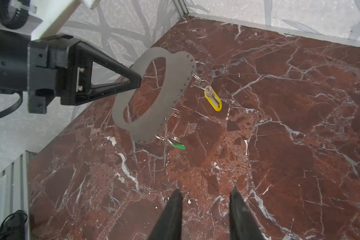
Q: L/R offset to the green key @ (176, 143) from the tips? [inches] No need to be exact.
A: Left by 2 in
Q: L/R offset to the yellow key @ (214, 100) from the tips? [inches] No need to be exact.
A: Right by 1 in
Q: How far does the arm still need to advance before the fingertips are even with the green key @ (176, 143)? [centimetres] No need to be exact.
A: 24 cm
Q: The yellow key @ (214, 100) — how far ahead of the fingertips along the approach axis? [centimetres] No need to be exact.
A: 27 cm
